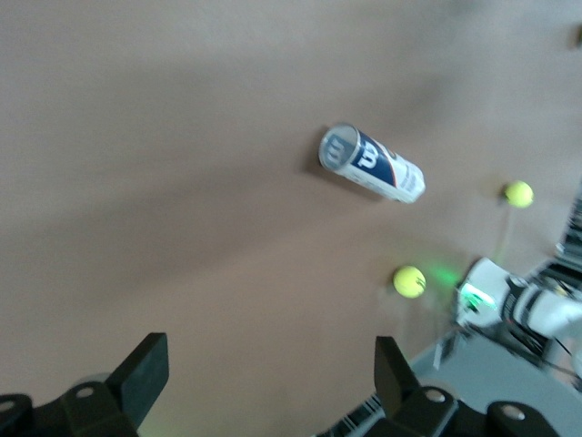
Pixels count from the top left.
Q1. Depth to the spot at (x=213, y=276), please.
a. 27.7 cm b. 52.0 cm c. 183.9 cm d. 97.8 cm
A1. b. 52.0 cm

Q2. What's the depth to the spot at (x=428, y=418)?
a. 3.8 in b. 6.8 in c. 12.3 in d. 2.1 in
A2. a. 3.8 in

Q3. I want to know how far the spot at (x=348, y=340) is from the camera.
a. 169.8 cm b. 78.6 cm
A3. b. 78.6 cm

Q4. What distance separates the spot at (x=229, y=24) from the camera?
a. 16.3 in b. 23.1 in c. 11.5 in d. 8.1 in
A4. a. 16.3 in

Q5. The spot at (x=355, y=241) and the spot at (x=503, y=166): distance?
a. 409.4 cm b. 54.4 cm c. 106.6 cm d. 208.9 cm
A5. b. 54.4 cm

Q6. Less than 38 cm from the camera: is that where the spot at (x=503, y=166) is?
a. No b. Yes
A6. a. No

